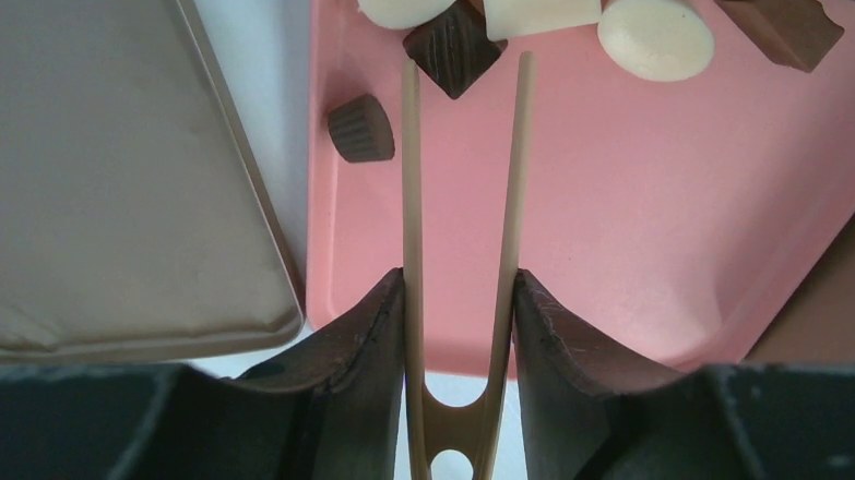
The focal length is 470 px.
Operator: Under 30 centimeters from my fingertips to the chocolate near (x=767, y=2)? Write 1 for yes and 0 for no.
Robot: 1
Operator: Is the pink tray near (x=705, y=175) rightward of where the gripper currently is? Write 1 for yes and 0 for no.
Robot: 1
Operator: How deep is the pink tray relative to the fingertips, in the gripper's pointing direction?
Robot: 5.7 centimeters.
